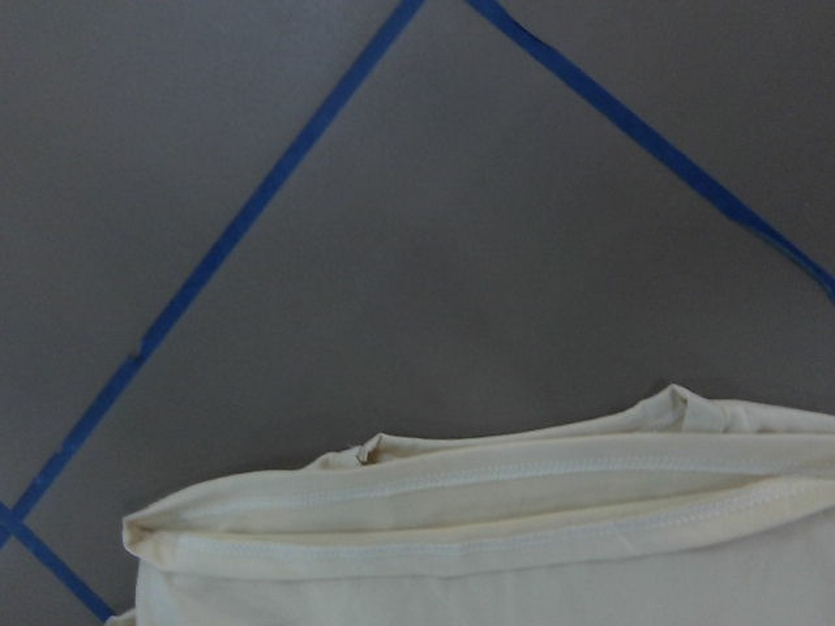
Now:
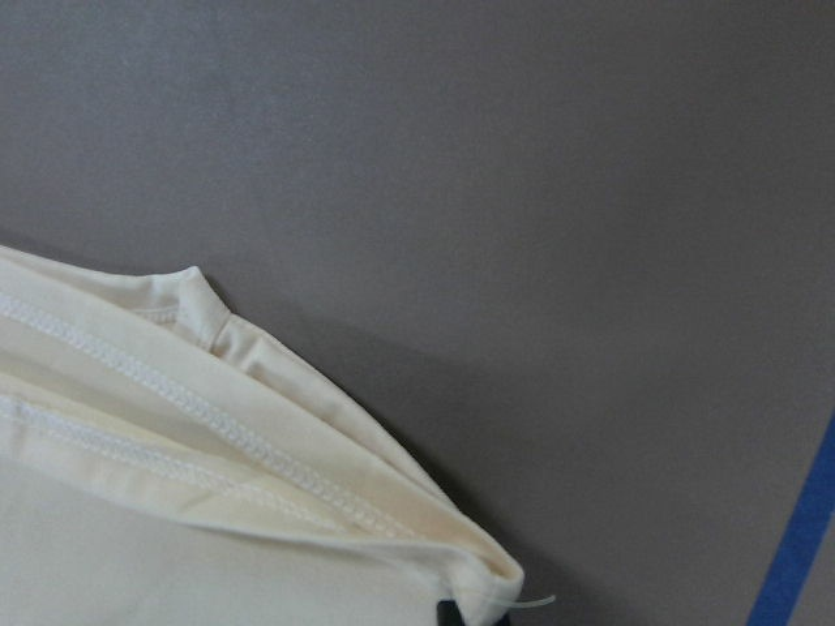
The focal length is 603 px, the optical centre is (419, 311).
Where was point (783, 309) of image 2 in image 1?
out of view
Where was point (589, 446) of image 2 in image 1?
out of view
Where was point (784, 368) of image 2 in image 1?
out of view
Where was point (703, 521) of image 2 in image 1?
out of view
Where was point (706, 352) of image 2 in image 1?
out of view
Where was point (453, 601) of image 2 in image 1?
out of view
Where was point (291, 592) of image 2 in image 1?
out of view
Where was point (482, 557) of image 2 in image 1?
out of view
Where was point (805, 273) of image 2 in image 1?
out of view
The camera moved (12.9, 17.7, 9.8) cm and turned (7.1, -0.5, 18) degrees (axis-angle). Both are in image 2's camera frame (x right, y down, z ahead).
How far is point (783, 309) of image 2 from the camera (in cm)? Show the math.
In image 1: out of view, so can't triangulate
Depth by eye ≈ 17.7 cm
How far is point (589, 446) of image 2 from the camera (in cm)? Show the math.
In image 1: out of view, so can't triangulate
Depth by eye ≈ 18.4 cm
